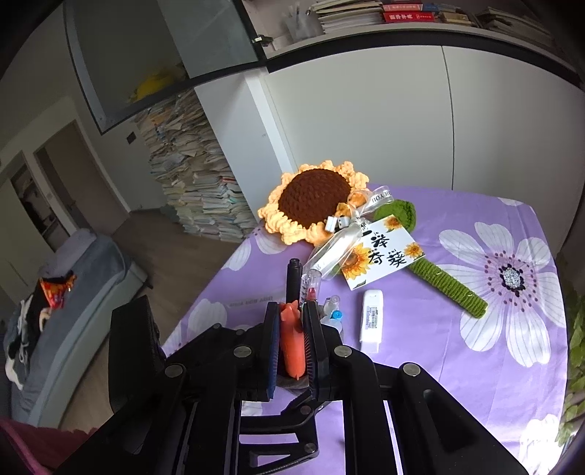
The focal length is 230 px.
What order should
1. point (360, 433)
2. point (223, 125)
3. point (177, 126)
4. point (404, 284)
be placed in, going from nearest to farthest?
point (360, 433)
point (404, 284)
point (223, 125)
point (177, 126)

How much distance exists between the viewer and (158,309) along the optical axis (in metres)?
1.15

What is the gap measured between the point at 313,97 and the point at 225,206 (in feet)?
2.57

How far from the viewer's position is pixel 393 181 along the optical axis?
0.62m

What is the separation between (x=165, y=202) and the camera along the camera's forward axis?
2.22 m

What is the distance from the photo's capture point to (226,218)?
125.7 cm

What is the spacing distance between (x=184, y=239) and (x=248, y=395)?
1.79 metres

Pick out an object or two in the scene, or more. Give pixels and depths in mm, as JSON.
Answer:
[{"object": "white correction tape", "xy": [372, 322], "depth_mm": 229}, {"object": "crocheted sunflower", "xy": [314, 201], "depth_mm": 351}, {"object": "green stem", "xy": [450, 289], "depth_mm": 216}, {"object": "orange utility knife", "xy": [291, 340], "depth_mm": 118}]

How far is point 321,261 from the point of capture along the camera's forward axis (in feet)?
0.92

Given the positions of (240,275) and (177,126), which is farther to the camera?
(177,126)

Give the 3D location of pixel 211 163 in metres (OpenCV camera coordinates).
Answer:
(-0.374, -0.411, 0.970)

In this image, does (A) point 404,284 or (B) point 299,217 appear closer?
(A) point 404,284

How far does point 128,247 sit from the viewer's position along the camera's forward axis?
2.04 metres

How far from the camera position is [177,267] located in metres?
1.41

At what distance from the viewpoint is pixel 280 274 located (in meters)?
0.35

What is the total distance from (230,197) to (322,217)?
866 millimetres

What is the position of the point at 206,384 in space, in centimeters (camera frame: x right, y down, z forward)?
(-2.8, 4.4, 6.0)

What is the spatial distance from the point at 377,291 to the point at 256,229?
11.26 inches
